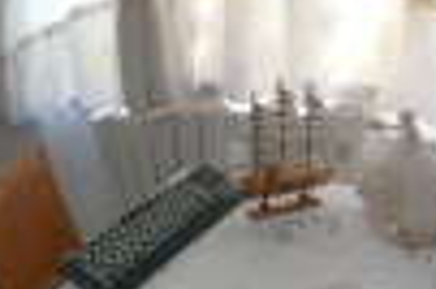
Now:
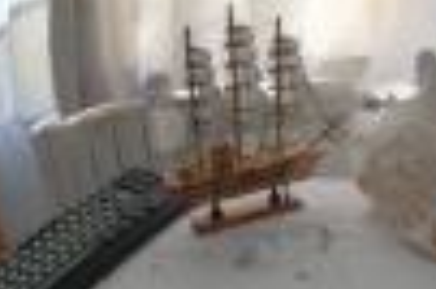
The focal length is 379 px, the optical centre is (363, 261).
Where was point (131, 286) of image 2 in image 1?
[211, 248]
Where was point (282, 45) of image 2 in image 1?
[312, 100]
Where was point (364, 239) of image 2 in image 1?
[358, 228]
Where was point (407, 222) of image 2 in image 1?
[385, 220]
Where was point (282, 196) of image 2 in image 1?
[308, 196]
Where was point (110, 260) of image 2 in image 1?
[195, 231]
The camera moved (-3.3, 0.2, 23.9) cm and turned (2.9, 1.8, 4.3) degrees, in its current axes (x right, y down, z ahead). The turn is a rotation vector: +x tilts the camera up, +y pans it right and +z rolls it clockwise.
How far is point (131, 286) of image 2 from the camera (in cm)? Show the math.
Same point in image 1: (211, 248)
Lens distortion: too large to triangulate
Estimated depth ≈ 31.1 cm
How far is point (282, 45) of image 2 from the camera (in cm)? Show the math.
Same point in image 1: (312, 100)
Lens distortion: too large to triangulate
Estimated depth ≈ 33.4 cm
